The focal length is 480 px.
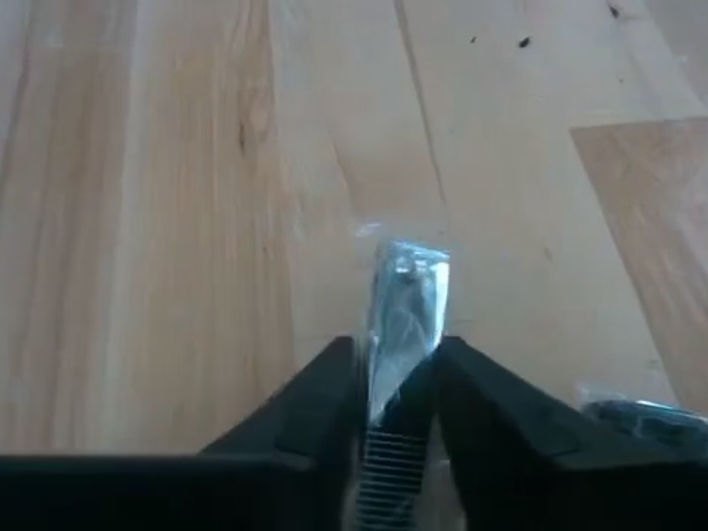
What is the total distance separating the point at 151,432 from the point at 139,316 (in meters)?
0.028

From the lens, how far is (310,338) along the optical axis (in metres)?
0.114

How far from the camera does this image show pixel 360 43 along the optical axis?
157 millimetres

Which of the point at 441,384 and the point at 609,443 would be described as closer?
the point at 609,443

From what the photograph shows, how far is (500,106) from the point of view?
5.78 inches

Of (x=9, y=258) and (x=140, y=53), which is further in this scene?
(x=140, y=53)

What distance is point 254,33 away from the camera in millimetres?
157

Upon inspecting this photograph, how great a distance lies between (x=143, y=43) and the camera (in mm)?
154

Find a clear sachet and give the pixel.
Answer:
(403,319)

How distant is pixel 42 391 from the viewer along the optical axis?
0.353 feet

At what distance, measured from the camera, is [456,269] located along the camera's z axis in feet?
0.403

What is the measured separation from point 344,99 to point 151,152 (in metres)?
0.059

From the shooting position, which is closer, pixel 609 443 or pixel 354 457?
pixel 609 443

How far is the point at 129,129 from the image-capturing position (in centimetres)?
14.0

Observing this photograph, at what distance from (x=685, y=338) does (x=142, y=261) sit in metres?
0.137

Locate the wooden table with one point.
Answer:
(149, 207)

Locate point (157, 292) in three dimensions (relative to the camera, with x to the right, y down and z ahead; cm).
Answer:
(-4.9, 0.7, 11.8)

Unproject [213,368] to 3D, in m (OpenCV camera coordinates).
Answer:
(-0.033, 0.024, 0.111)

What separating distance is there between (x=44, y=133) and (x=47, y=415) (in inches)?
3.21
